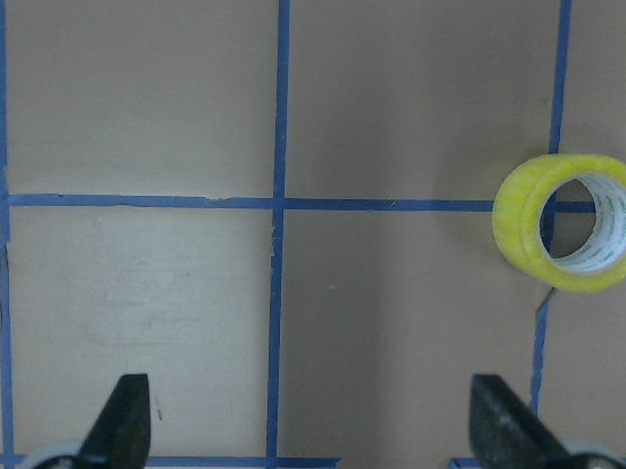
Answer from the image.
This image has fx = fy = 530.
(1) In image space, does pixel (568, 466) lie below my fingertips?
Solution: Yes.
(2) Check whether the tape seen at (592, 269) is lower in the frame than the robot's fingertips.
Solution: No.
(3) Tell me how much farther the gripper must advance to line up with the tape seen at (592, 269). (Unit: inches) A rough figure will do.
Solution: 10 inches.
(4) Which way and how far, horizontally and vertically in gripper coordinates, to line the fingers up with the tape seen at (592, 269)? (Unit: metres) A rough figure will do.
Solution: It's 0.25 metres right and 0.03 metres down in the gripper's frame.
